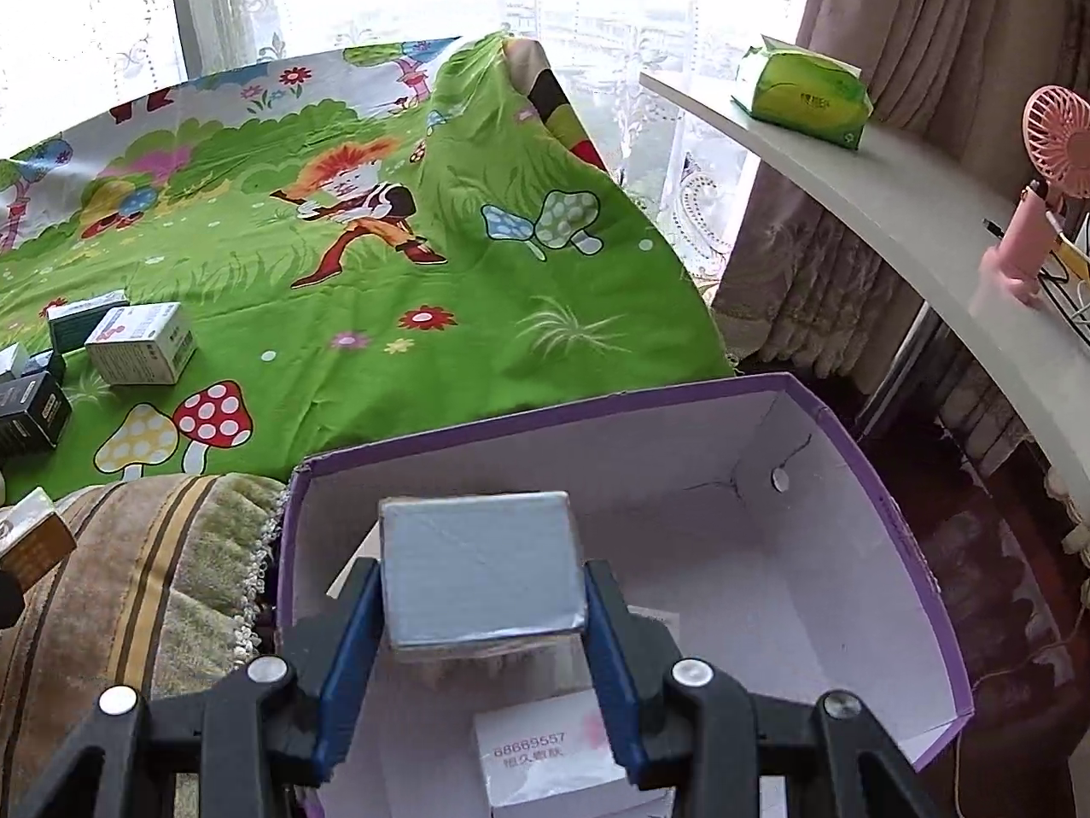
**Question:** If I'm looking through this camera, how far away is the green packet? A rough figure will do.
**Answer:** roughly 14 in

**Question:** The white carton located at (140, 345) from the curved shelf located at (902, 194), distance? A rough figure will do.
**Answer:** roughly 25 in

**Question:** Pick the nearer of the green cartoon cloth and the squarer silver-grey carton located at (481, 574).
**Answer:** the squarer silver-grey carton

